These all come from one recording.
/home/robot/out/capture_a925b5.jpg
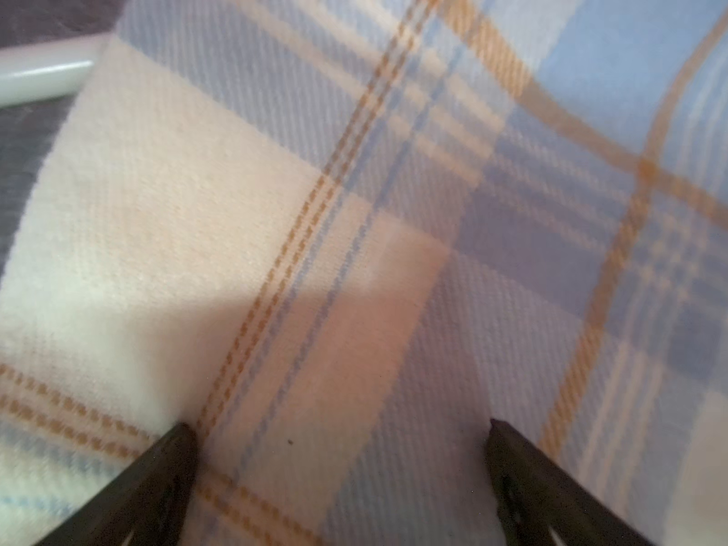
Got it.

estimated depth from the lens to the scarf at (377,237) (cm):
10
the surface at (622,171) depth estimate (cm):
11
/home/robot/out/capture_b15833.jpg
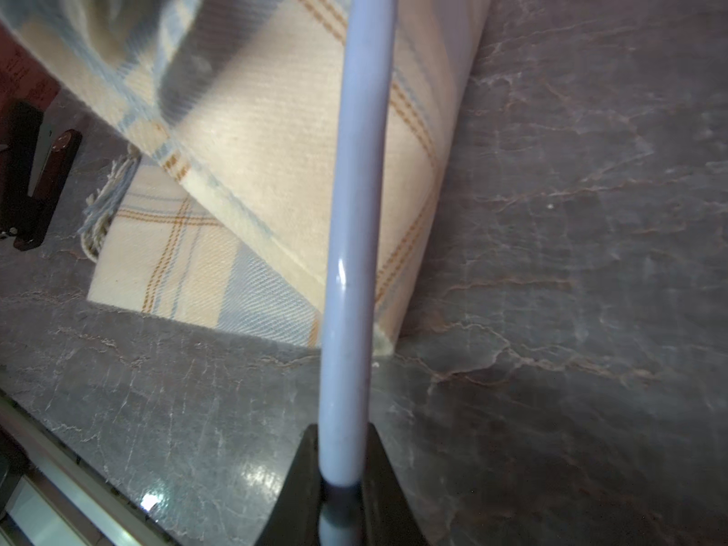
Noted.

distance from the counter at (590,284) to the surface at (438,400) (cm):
9
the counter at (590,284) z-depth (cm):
16
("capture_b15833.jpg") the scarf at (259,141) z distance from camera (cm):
10
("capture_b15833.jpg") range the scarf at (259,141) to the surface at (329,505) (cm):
10
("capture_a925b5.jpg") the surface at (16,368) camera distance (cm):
8
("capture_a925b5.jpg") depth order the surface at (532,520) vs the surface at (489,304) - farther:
surface at (489,304)
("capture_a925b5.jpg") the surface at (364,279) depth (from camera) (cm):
10
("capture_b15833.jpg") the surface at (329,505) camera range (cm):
7
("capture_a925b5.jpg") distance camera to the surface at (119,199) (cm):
8
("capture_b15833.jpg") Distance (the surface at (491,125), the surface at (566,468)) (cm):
18
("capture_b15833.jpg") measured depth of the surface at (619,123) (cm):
19
